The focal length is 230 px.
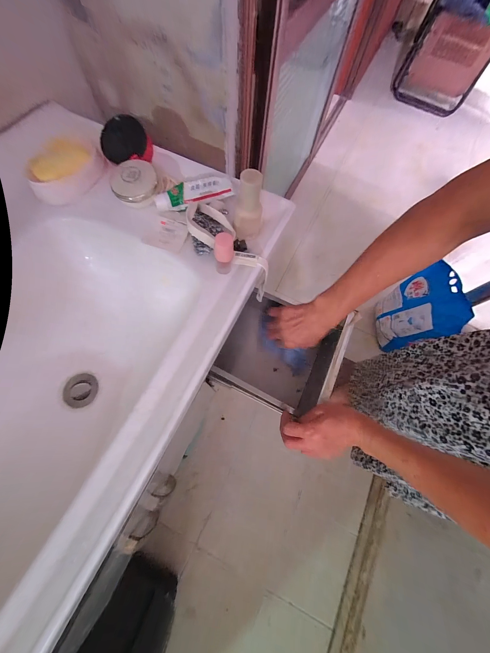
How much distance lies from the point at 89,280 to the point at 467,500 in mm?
586

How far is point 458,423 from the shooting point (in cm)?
40.9

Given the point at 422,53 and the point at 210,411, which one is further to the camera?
the point at 422,53

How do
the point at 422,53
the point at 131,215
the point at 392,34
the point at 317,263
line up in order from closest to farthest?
the point at 131,215, the point at 317,263, the point at 422,53, the point at 392,34

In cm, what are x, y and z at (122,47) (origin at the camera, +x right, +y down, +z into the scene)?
(-19.1, -43.6, 36.5)

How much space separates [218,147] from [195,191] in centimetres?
14.2

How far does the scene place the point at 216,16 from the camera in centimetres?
28.3

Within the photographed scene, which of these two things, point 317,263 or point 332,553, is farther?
point 317,263

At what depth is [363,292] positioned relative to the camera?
0.352 m

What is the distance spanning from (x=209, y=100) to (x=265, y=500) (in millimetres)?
1172

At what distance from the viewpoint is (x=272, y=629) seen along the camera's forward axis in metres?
0.902

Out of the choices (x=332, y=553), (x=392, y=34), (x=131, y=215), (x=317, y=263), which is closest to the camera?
(x=131, y=215)

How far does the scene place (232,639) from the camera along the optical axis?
0.819 metres

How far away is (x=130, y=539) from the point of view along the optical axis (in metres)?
0.391

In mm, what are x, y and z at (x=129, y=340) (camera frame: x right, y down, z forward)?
(-216, 26, 438)

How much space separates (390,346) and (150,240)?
1021 millimetres

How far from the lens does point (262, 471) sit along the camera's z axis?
936 mm

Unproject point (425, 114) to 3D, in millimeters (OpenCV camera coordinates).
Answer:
(1119, -1311, 1448)

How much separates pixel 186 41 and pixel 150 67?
0.094 metres

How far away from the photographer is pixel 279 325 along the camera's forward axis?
1.446 feet

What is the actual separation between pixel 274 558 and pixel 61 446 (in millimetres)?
923

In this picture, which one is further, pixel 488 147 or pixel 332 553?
pixel 488 147

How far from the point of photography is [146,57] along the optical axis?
0.360 metres
